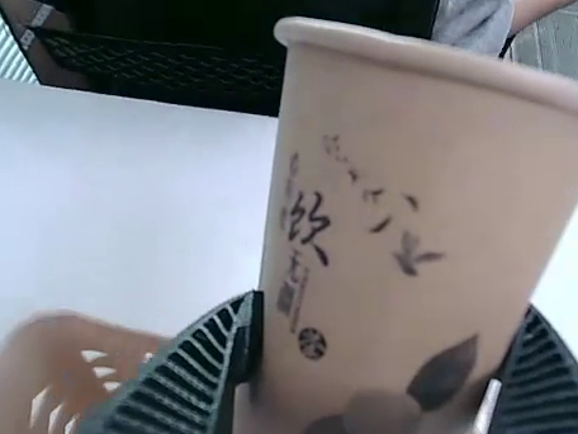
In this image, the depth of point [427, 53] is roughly 0.085 m.
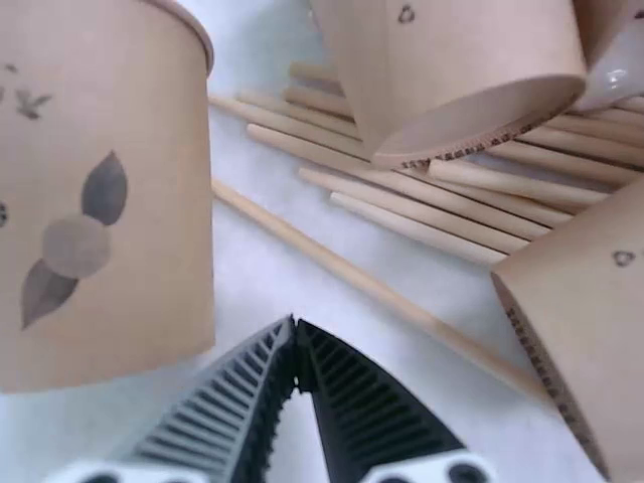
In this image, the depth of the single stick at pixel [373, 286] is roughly 0.164 m.
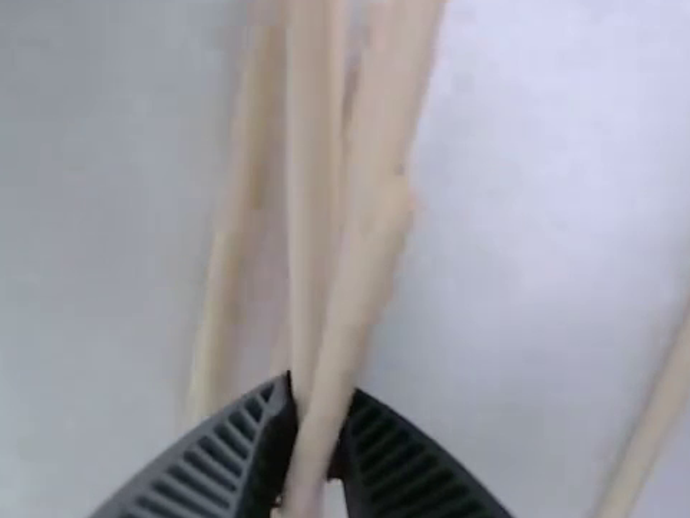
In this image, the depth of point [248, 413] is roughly 0.117 m.
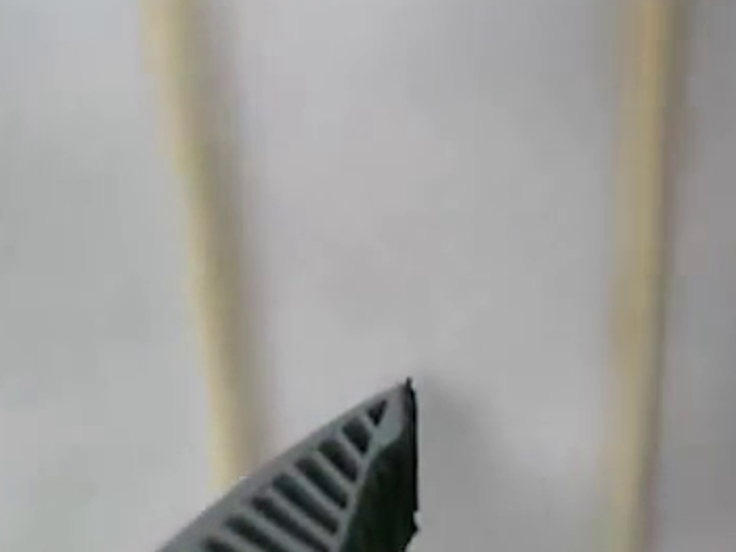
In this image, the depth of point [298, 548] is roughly 0.102 m.
